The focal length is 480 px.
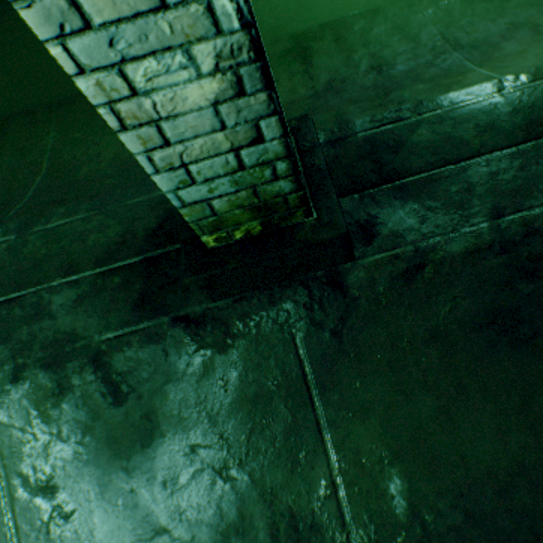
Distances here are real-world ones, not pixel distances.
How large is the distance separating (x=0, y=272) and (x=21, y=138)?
1.30m

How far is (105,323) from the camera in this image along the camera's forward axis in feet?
6.84

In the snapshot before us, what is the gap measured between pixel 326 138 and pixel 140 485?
165 cm

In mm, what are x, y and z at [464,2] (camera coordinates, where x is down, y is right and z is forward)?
(-1757, 1258, 2879)

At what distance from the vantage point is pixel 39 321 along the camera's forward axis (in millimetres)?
2169

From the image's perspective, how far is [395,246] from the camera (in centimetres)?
190

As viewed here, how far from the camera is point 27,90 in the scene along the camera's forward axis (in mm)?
3698

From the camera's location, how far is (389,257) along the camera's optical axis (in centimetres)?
189

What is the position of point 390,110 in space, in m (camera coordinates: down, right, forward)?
(-0.78, 0.58, 2.21)

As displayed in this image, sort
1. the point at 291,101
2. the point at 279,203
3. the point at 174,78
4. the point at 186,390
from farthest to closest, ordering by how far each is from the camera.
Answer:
1. the point at 291,101
2. the point at 186,390
3. the point at 279,203
4. the point at 174,78

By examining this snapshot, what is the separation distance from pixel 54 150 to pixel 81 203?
2.92 feet

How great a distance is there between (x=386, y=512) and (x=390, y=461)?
0.17m

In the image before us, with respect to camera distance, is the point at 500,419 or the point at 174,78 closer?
the point at 174,78

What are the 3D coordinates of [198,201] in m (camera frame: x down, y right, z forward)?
(-0.23, -0.22, 1.58)

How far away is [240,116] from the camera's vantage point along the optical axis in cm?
128

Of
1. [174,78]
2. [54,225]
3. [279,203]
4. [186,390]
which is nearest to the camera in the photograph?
[174,78]

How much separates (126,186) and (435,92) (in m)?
1.58

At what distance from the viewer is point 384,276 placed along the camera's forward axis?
1.86 meters

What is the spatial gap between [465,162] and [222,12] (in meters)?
1.36

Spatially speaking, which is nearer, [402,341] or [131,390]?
[402,341]

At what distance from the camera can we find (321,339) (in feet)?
6.26

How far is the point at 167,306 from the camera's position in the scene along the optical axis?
80.5 inches

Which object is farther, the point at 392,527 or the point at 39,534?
the point at 39,534
